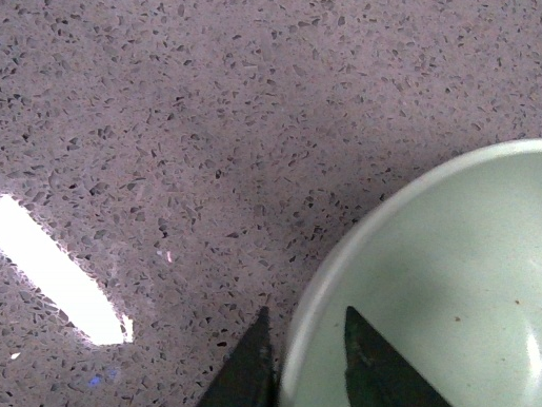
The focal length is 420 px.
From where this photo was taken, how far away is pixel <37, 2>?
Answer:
12.9 cm
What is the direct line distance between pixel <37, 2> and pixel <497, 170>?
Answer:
13.8 cm
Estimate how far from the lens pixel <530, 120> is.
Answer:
16.3 cm
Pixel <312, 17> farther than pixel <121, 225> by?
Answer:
2.3 cm
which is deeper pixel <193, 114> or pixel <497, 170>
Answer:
pixel <193, 114>
